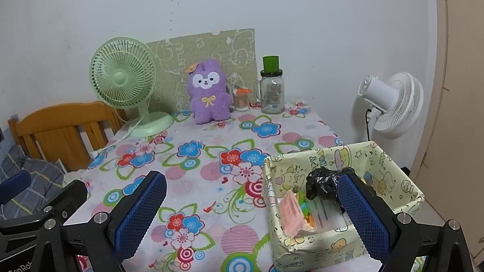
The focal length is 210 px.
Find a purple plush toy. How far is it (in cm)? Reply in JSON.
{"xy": [208, 93], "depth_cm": 66.5}
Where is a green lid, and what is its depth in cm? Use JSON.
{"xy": [271, 64], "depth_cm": 64.5}
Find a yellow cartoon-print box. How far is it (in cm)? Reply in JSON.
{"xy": [340, 246], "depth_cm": 17.5}
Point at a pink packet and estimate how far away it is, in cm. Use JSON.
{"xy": [292, 211], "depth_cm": 26.9}
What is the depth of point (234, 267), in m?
0.23
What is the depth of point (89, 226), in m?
0.05
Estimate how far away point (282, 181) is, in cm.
32.5
